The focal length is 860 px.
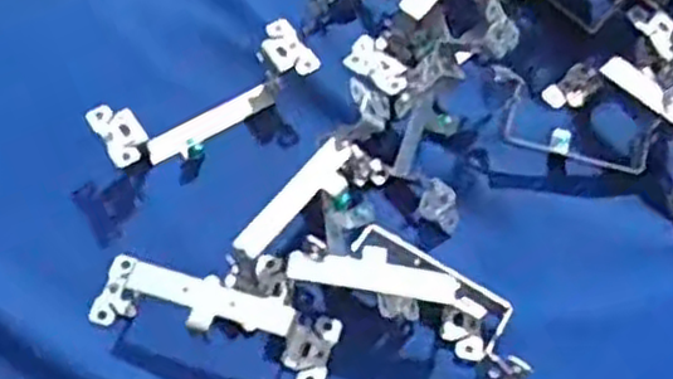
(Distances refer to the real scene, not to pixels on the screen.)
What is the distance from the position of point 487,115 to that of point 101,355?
0.214 meters

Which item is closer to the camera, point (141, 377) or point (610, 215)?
point (141, 377)

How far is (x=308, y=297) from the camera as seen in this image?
15.09 inches

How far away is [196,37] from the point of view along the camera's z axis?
44.4 centimetres

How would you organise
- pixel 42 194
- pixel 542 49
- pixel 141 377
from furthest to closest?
pixel 542 49 → pixel 42 194 → pixel 141 377

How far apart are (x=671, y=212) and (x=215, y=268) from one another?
21.5cm

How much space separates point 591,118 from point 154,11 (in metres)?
0.229

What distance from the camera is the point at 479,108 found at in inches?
16.93

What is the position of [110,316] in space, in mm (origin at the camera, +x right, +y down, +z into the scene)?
(-98, 55, 372)

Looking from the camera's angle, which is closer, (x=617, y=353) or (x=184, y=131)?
(x=617, y=353)

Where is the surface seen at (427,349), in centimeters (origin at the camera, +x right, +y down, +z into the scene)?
(3.9, 6.9, 36.9)

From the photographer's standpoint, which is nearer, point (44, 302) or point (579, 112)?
point (44, 302)

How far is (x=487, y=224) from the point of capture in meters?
0.402

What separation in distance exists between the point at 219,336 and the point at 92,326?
0.055m

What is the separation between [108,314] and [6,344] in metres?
0.044

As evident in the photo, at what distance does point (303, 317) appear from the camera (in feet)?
1.236

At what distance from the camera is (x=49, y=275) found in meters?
0.380

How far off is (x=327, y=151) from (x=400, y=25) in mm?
95

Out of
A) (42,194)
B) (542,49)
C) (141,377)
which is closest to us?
(141,377)

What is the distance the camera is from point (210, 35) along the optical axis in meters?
0.445

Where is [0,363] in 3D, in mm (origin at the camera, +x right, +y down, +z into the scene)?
(-141, 73, 359)

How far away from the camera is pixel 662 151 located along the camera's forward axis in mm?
418

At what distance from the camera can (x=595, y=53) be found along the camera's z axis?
44.6cm
